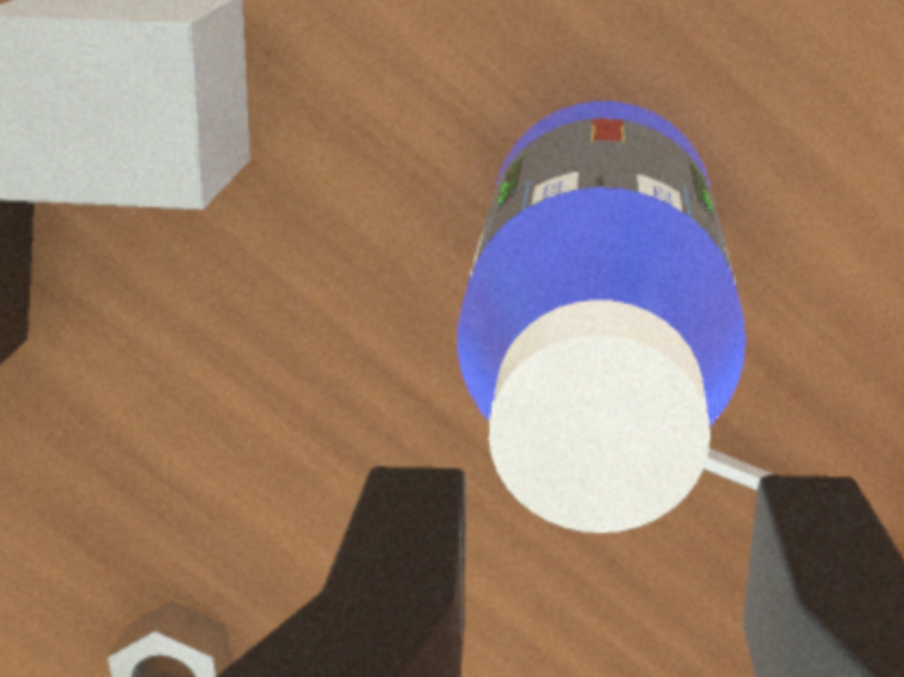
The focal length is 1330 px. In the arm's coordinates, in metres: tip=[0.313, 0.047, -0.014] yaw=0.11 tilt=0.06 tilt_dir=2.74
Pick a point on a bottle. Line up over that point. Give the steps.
Bottle: pixel (600, 318)
Going straight down, the gripper lands at: (607, 378)
Gap right in the picture ~ -0.001 m
Gap up in the picture ~ 0.005 m
Picture right, in the arm's axes = (cos(yaw), sin(yaw)) = (cos(0.11), sin(0.11)) = (0.994, 0.110)
Picture up, in the arm's axes = (-sin(yaw), cos(yaw)) = (-0.110, 0.994)
Move = gap right * picture right + gap up * picture up = -0.001 * (0.994, 0.110) + 0.005 * (-0.110, 0.994) = (-0.002, 0.005) m
Target = tip + move = (0.313, 0.047) + (-0.002, 0.005) = (0.311, 0.052) m
Length of the move = sqrt((-0.002)**2 + 0.005**2) = 0.005 m
Already lined up (within 0.02 m)? 0.005 < 0.02, so yes
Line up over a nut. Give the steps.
Nut: pixel (175, 639)
Going straight down, the gripper lands at: (607, 378)
Gap right in the picture ~ -0.098 m
Gap up in the picture ~ -0.115 m
Picture right, in the arm's axes = (cos(yaw), sin(yaw)) = (cos(0.11), sin(0.11)) = (0.994, 0.110)
Picture up, in the arm's axes = (-sin(yaw), cos(yaw)) = (-0.110, 0.994)
Move = gap right * picture right + gap up * picture up = -0.098 * (0.994, 0.110) + (-0.115) * (-0.110, 0.994) = (-0.085, -0.125) m
Target = tip + move = (0.313, 0.047) + (-0.085, -0.125) = (0.228, -0.078) m
Length of the move = sqrt((-0.085)**2 + (-0.125)**2) = 0.151 m
Already lined up (within 0.02 m)? 0.151 >= 0.02, so no
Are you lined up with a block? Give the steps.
Block: pixel (115, 95)
Going straight down, the gripper lands at: (607, 378)
Gap right in the picture ~ -0.090 m
Gap up in the picture ~ 0.021 m
Picture right, in the arm's axes = (cos(yaw), sin(yaw)) = (cos(0.11), sin(0.11)) = (0.994, 0.110)
Picture up, in the arm's axes = (-sin(yaw), cos(yaw)) = (-0.110, 0.994)
Move = gap right * picture right + gap up * picture up = -0.090 * (0.994, 0.110) + 0.021 * (-0.110, 0.994) = (-0.092, 0.011) m
Target = tip + move = (0.313, 0.047) + (-0.092, 0.011) = (0.221, 0.058) m
Length of the move = sqrt((-0.092)**2 + 0.011**2) = 0.093 m
Lined up (within 0.02 m)? 0.093 >= 0.02, so no
